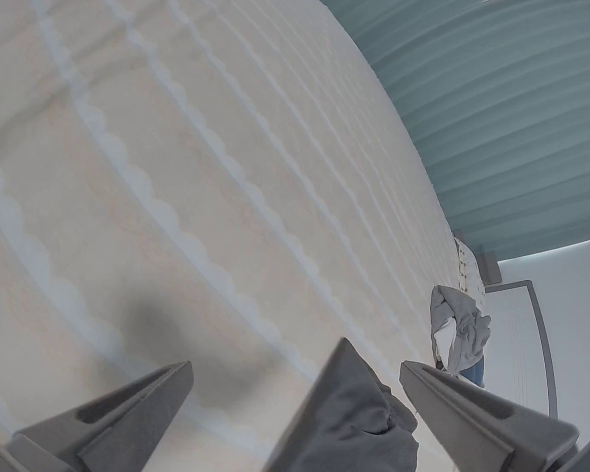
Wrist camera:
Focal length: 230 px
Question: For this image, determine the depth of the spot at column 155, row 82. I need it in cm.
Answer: 15 cm

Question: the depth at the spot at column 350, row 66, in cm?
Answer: 63 cm

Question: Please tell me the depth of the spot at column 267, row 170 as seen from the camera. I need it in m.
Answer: 0.22 m

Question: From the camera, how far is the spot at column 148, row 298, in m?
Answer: 0.12 m

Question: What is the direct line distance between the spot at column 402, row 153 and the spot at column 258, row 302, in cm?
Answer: 78 cm

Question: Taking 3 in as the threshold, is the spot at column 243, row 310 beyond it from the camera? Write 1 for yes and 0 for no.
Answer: 1

